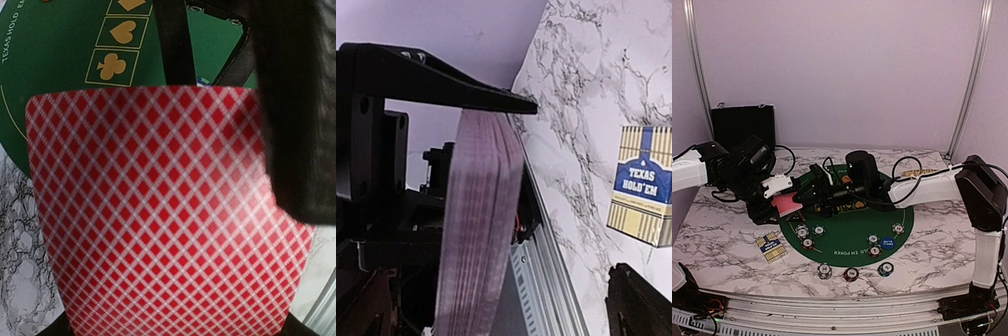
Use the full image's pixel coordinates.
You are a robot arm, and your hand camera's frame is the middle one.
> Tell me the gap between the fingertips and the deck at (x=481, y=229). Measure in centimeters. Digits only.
3.4
